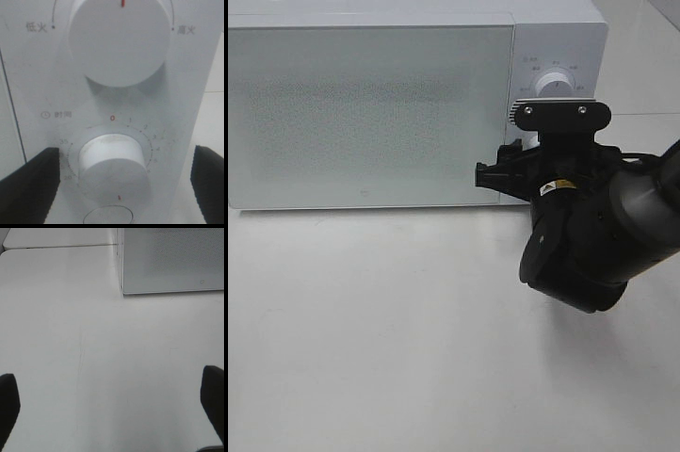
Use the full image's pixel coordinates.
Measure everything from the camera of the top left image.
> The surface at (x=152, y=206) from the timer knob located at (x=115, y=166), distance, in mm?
64 mm.
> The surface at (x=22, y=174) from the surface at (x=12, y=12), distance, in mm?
53 mm.
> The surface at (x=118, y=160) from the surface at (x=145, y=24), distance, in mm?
58 mm.
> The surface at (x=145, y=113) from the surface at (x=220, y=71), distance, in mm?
408 mm.
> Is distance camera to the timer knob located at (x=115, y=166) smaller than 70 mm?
Nope.
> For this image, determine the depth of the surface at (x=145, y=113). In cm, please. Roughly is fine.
13 cm.
